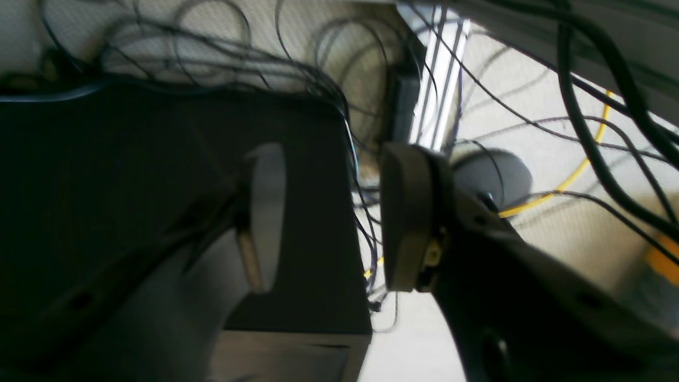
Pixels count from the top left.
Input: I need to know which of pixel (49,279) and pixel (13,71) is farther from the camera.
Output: pixel (13,71)
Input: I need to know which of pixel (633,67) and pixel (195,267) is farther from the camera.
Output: pixel (633,67)
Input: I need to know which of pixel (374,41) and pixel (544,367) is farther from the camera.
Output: pixel (374,41)
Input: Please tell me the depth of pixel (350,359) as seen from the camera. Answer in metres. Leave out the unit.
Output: 0.259
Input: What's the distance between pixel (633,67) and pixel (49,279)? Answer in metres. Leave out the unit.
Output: 0.433
